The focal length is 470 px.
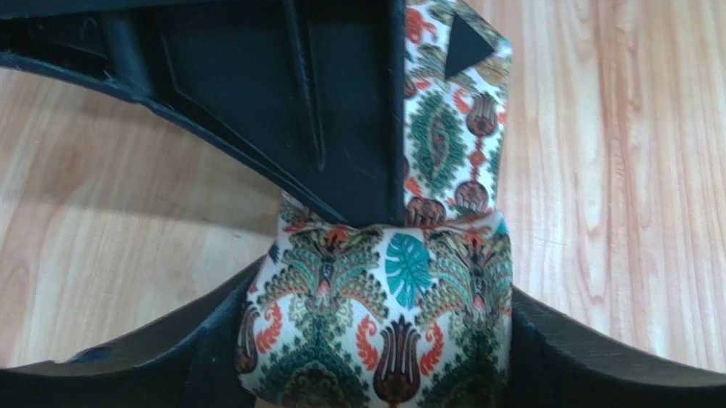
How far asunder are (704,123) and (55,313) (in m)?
0.25

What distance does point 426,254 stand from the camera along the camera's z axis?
4.13 inches

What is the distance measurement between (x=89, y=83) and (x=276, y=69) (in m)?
0.04

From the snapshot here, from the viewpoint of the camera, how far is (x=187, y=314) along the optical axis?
0.321ft

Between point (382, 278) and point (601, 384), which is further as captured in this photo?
point (382, 278)

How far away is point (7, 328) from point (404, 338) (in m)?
0.12

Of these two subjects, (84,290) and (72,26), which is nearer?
(72,26)

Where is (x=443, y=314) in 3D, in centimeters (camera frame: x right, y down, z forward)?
(1.7, 2.4, 9.9)

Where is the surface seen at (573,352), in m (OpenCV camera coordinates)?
(0.037, 0.026, 0.080)

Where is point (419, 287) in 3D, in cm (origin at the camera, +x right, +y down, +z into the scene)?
(1.2, 1.8, 10.1)

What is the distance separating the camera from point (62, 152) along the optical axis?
16.0cm

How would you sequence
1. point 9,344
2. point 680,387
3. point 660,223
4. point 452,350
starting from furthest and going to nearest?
point 660,223, point 9,344, point 452,350, point 680,387

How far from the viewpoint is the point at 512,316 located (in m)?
0.10

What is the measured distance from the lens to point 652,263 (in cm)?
17.0

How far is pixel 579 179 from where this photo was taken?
17.8cm

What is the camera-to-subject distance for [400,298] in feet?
0.33

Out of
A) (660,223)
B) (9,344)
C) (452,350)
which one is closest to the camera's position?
(452,350)

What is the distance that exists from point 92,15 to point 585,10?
19.3 cm

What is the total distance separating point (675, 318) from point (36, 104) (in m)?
0.24

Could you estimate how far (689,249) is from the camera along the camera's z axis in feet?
0.57

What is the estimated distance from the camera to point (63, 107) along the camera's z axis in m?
0.17

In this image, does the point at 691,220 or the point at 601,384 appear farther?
the point at 691,220

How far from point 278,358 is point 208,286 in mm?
59
